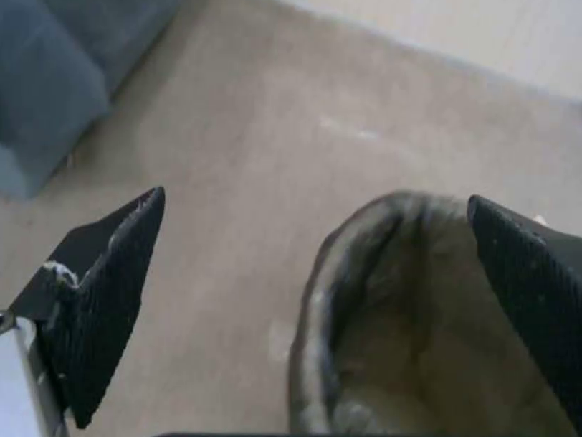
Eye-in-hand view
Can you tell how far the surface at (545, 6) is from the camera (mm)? 956 mm
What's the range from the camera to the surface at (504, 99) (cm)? 100.3 cm
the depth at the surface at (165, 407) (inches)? 15.7 in
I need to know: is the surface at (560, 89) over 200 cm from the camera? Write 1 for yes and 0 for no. 0
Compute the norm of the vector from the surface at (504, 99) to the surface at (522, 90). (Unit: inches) 4.2 in
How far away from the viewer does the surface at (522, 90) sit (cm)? 105.8 cm
